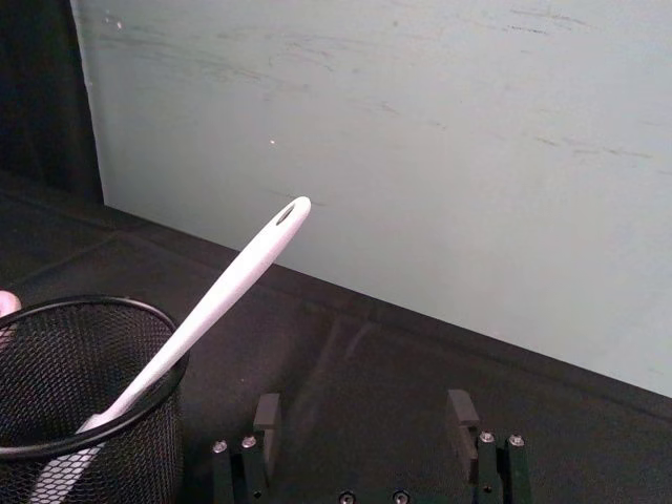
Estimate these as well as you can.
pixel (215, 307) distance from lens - 0.149 m
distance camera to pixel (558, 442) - 0.298 m
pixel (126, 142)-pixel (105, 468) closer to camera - Pixel (105, 468)
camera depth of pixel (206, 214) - 0.858 m
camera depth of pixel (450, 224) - 0.688 m
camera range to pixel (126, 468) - 0.164 m
